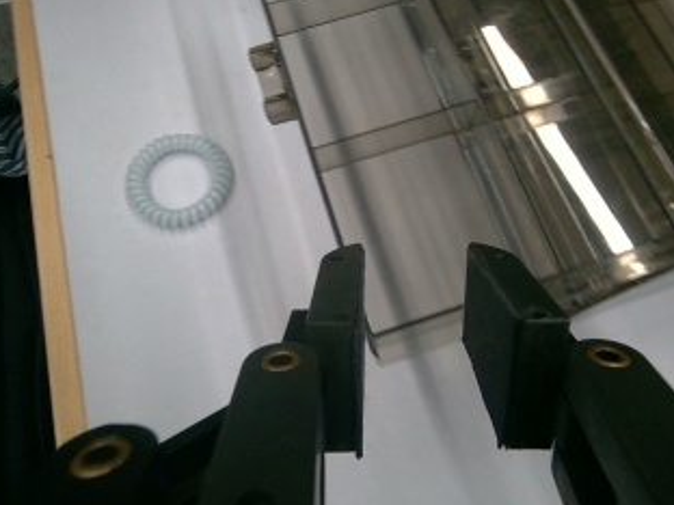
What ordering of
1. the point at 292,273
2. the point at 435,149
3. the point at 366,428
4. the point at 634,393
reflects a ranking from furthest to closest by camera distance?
the point at 435,149
the point at 292,273
the point at 366,428
the point at 634,393

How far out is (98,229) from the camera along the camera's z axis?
24.4 cm

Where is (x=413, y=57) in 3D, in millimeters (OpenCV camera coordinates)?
(48, -120, 285)

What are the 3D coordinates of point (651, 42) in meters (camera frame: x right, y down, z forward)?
(0.201, -0.135, 0.283)

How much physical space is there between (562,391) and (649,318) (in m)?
0.202

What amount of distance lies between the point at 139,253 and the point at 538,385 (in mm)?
212

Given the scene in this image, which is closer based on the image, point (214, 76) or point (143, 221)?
point (143, 221)

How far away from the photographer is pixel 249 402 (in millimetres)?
62

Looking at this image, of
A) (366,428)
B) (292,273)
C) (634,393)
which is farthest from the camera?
(292,273)

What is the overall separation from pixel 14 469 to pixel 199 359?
0.345ft

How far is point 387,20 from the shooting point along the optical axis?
295 mm

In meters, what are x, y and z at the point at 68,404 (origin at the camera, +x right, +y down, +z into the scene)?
(-0.118, 0.067, 0.217)

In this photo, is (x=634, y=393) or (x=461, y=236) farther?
(x=461, y=236)

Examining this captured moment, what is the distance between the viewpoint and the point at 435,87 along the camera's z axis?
277mm

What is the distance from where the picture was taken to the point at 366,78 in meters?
0.279

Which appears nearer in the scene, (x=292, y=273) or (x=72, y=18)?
(x=292, y=273)

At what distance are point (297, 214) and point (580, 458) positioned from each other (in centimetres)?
19.7

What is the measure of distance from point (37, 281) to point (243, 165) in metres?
0.129

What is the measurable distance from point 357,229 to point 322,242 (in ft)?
0.063

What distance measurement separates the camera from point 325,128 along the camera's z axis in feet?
0.874

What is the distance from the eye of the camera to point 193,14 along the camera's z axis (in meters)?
0.294

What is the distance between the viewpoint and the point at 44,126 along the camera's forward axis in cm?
26.7

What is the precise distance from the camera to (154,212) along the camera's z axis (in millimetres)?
243
